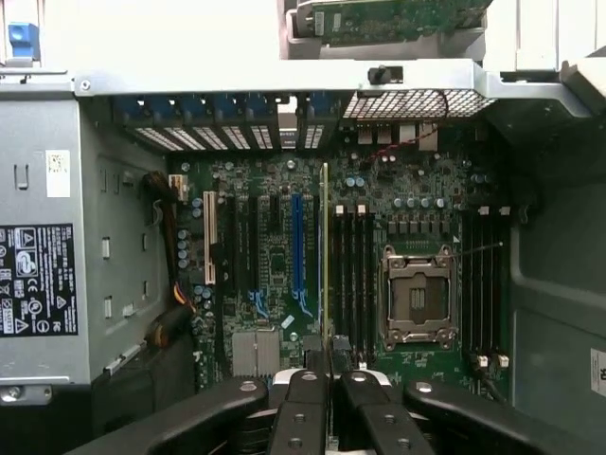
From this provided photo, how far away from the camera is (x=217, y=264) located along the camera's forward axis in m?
0.344

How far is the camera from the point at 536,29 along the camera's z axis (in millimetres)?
379

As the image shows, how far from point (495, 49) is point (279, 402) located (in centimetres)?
41.6

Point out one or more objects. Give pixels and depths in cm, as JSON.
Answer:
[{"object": "black label", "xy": [37, 281], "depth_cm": 21.1}, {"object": "case wall", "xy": [559, 303], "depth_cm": 30.0}, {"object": "small white sticker", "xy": [58, 173], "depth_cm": 21.0}, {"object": "power supply box", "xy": [115, 284], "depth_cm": 25.0}]

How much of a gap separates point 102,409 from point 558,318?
1.113 feet

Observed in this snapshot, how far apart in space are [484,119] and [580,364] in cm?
21.1

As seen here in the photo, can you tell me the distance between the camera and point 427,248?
1.185 ft

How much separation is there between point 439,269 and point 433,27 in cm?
22.3

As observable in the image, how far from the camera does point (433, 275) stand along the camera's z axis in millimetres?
358

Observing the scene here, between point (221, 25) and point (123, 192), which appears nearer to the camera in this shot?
point (123, 192)

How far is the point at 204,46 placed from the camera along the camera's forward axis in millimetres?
369

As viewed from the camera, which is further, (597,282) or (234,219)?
(234,219)

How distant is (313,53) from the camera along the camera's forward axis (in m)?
0.351

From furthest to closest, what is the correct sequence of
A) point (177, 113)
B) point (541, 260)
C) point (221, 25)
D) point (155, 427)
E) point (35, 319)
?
point (221, 25) > point (541, 260) > point (177, 113) > point (35, 319) > point (155, 427)

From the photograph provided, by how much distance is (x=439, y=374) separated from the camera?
1.198 feet

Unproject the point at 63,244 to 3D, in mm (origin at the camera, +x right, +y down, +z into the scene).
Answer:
(-136, 7, 211)

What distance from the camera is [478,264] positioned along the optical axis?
0.362 meters

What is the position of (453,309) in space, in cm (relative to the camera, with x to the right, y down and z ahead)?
(14.7, 7.5, 36.2)
